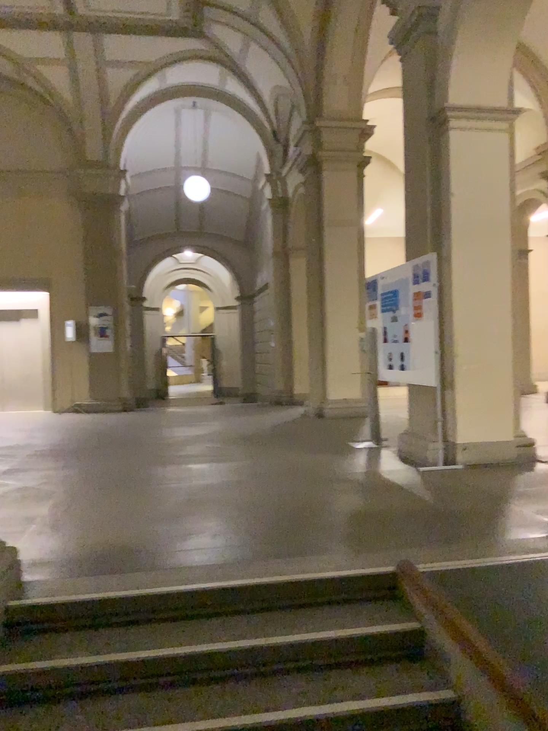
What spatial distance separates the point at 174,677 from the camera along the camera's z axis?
8.07ft

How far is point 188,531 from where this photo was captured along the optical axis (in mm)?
3650

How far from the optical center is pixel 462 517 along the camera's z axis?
3812 millimetres

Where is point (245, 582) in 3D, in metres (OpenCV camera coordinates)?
(-0.13, 1.05, 2.84)

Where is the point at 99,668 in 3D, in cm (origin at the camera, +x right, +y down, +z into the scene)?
(-70, 125, 244)

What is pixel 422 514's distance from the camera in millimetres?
3910

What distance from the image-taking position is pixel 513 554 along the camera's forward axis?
10.2 ft

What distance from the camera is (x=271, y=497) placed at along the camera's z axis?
445cm

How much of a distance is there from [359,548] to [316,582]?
46 centimetres

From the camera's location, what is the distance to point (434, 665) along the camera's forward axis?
8.27 feet

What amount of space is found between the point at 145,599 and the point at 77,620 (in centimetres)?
30

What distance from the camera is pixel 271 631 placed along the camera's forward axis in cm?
264

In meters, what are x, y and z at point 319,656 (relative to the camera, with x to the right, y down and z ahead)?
(0.20, 1.28, 2.60)

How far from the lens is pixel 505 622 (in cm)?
247
